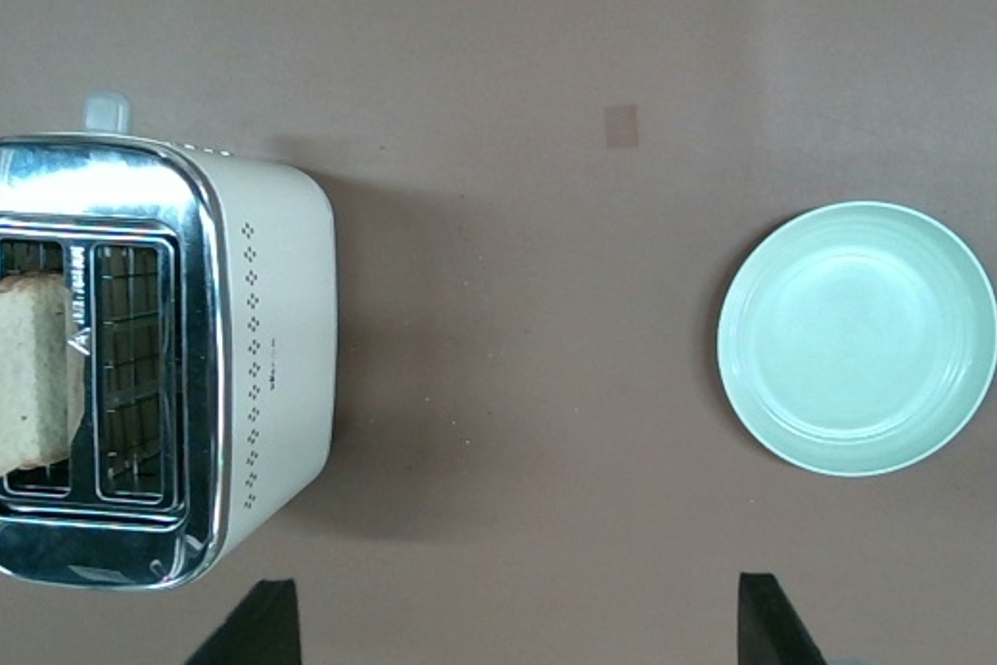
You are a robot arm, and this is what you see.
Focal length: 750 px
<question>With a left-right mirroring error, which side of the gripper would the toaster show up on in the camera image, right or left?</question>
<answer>right</answer>
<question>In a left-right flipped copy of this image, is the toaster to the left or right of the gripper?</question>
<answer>right</answer>
